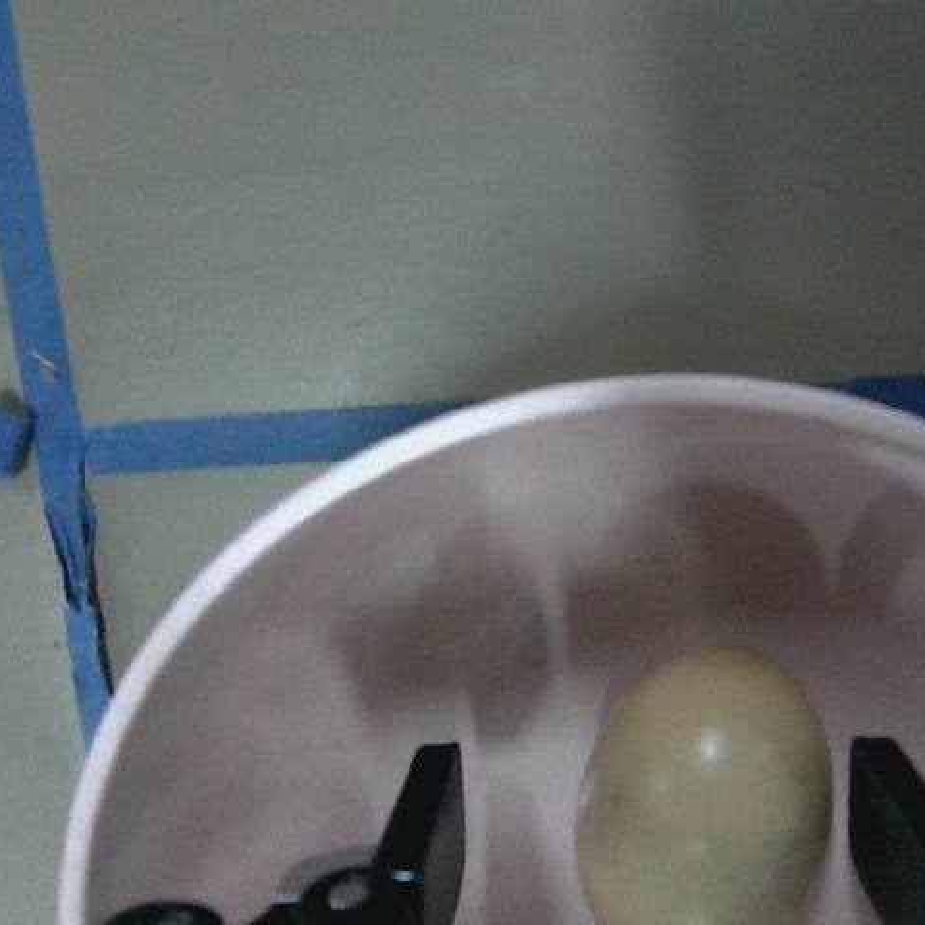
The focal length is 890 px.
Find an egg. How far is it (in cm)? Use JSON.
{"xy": [704, 804], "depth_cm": 13.9}
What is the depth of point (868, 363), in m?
0.165
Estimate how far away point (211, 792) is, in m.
0.133
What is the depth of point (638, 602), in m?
0.168
